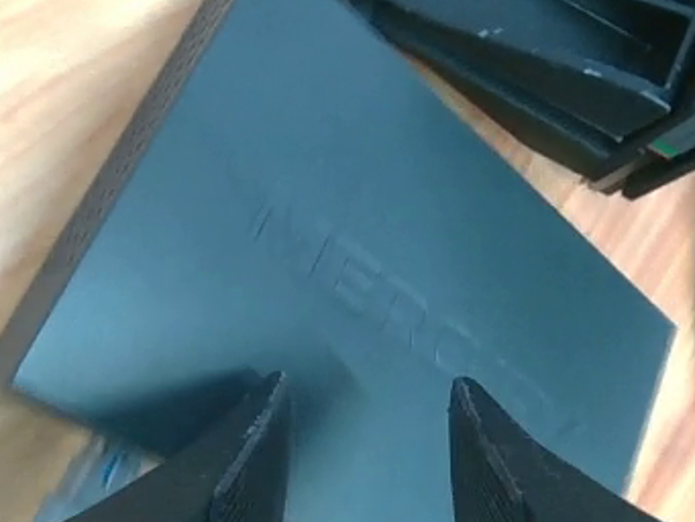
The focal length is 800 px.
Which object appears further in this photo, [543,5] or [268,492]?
[543,5]

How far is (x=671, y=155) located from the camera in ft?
0.614

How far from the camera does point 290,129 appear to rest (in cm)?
15.8

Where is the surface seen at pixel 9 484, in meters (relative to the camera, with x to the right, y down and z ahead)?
(-0.063, 0.041, 0.147)

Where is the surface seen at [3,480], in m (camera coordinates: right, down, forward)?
(-0.063, 0.040, 0.146)

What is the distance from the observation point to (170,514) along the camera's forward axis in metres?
0.083

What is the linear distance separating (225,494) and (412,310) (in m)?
0.090

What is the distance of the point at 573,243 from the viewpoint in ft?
0.673

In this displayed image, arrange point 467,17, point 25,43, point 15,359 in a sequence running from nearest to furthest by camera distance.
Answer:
point 15,359 → point 25,43 → point 467,17

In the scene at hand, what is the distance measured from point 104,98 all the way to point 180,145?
0.097 feet

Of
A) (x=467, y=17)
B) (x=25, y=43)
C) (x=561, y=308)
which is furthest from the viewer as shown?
(x=561, y=308)

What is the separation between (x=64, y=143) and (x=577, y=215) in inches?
6.18

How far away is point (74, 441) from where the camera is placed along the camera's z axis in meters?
0.154

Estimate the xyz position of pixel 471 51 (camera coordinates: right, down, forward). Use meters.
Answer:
(0.029, -0.048, 0.185)

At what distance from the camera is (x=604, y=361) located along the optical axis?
0.209m

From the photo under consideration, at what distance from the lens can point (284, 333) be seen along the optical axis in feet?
0.506

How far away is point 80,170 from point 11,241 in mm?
20

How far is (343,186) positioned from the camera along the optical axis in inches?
6.47

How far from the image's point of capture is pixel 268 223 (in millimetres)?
153

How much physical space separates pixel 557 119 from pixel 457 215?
4.0 cm

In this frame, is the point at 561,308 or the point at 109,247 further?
the point at 561,308

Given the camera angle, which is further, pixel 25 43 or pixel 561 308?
pixel 561 308

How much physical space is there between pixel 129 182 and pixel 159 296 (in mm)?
20
